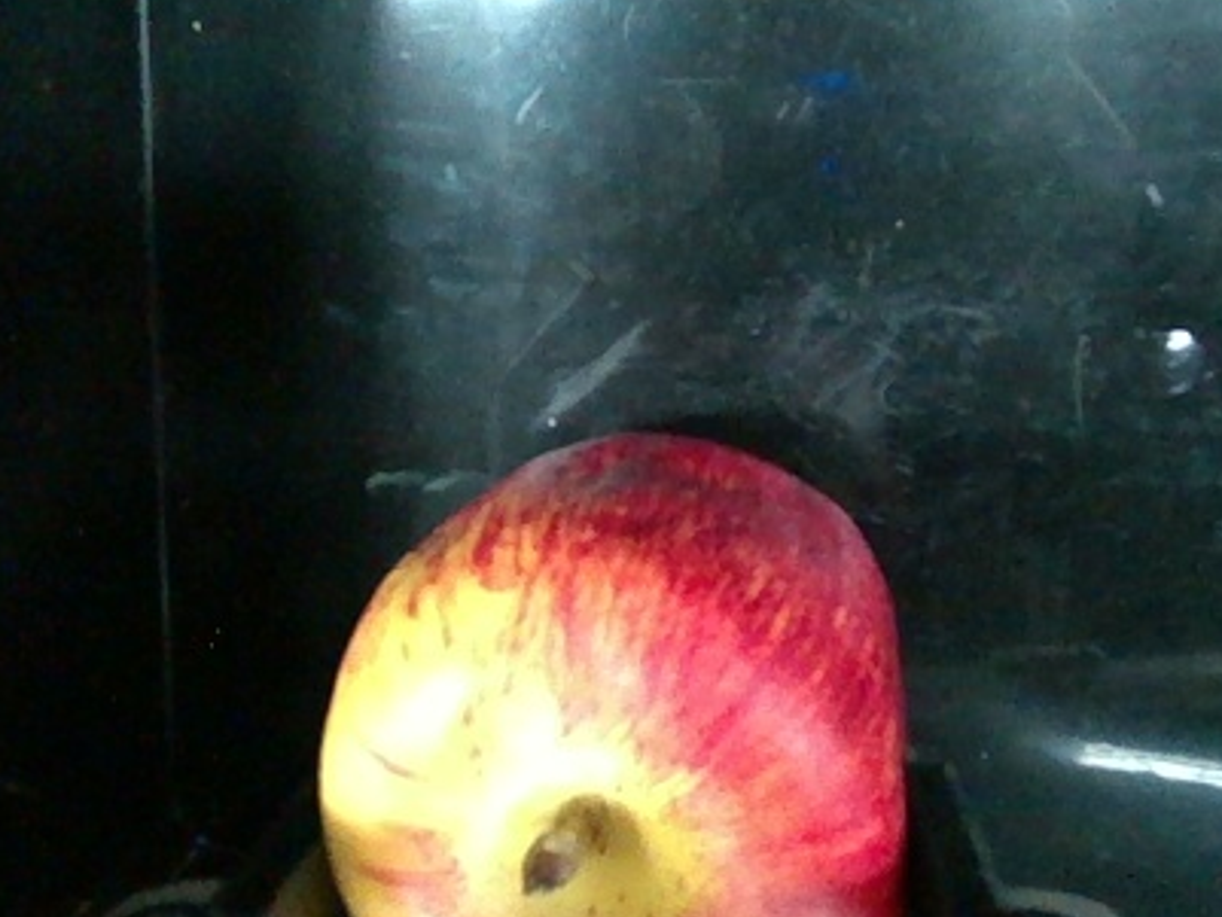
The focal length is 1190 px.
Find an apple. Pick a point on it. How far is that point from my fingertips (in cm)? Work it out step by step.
Where the fingertips would meet: pixel (636, 852), depth ~ 16.4 cm
Apple: pixel (617, 729), depth ~ 11.6 cm
Ahead = object depth - fingertip depth = 11.6 - 16.4 = -4.8 cm
Right of the fingertips ~ 0.1 cm
Down from the fingertips ~ -3.0 cm
Distance = sqrt(ahead**2 + right**2 + down**2) = sqrt((-4.8)**2 + 0.1**2 + (-3.0)**2) = 5.7 cm
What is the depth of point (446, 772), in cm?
11.8
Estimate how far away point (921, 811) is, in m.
0.141
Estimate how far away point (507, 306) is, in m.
0.171
